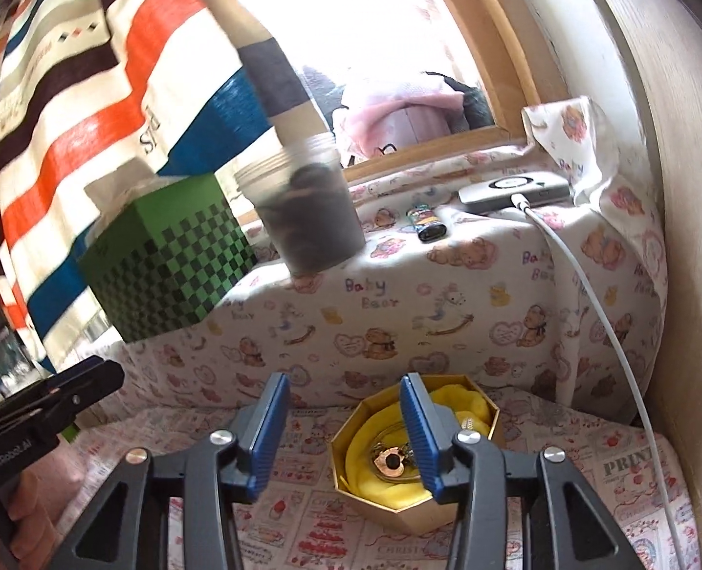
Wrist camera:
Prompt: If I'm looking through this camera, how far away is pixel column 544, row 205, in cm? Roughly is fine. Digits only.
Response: 19

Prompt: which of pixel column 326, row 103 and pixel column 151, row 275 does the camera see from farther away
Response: pixel column 326, row 103

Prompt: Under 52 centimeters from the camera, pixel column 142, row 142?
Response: yes

